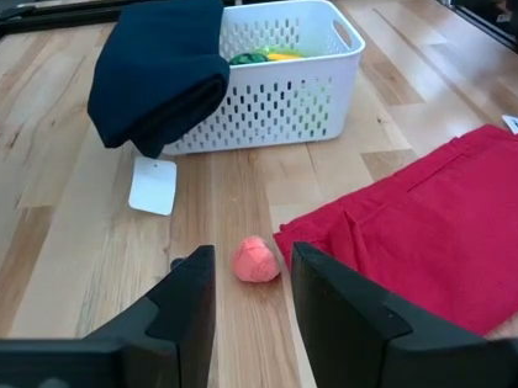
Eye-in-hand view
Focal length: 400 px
If the image were mistakenly rotated 180 degrees, which side of centre would the red cloth at (476,226) land on, left or right? Left.
Which way, right or left, is the wrong direction to pan the camera to centre the small white tag at (153,189)? Right.
The red cloth at (476,226) lands on which side, left or right, if the image is flipped side-to-side? Left.
